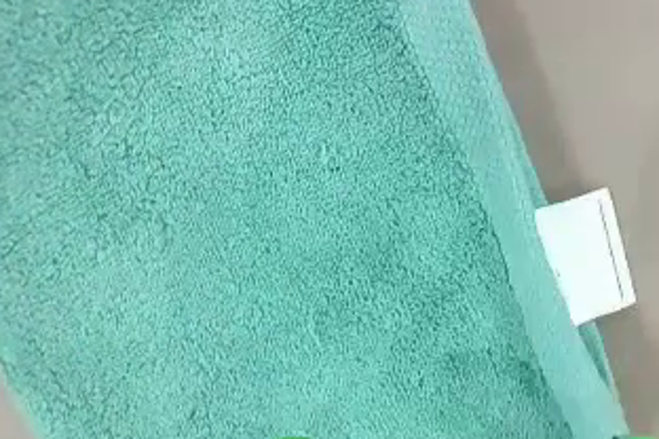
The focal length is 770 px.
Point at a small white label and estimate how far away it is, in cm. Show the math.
Location: (577, 231)
Edges: (570, 200), (607, 312)
Apparent size = sqrt((607 - 570)^2 + (312 - 200)^2) = 118 px
True size ≈ 3.1 cm
Depth = focal length * true size / apparent size = 770 * 3.1 / 118 = 20.2 cm
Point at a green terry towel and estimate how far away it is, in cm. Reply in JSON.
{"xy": [212, 142], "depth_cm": 19.5}
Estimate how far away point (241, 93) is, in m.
0.190
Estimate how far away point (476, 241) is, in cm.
18.9
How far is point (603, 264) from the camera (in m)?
0.194
